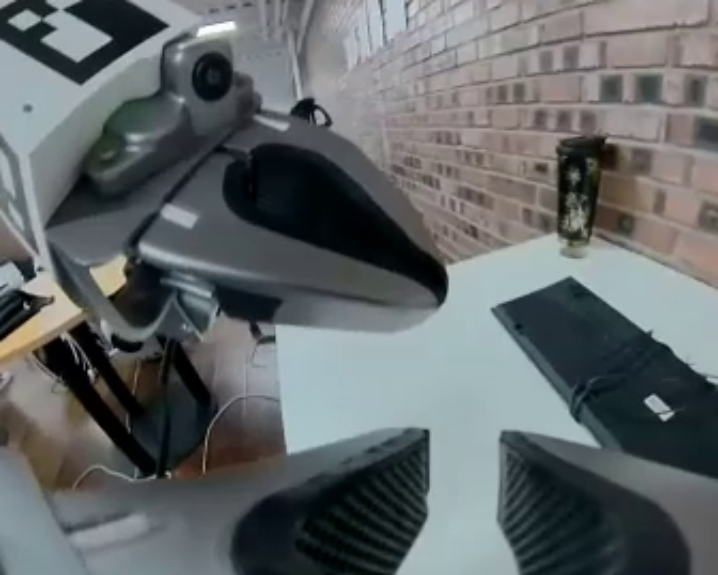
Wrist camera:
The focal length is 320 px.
[request] Next: the spot at pixel <325, 319> or the spot at pixel <330, 9>, which is closer to the camera?
[reply] the spot at pixel <325, 319>
[request] Can you tell how far the spot at pixel <443, 249> is from the camera? (Unit: centimeters)
[reply] 131.1 centimetres
[request] What is the depth value of the spot at pixel <490, 300>? (Unit: centimeters)
[reply] 42.5 centimetres
[request] Determine the additional camera distance of the spot at pixel <323, 321> over the spot at pixel <554, 503>. (Unit: centimeters)
[reply] 4.6 centimetres
[request] What's the camera depth reading for the spot at pixel <342, 45>? (Unit: centimeters)
[reply] 204.3 centimetres
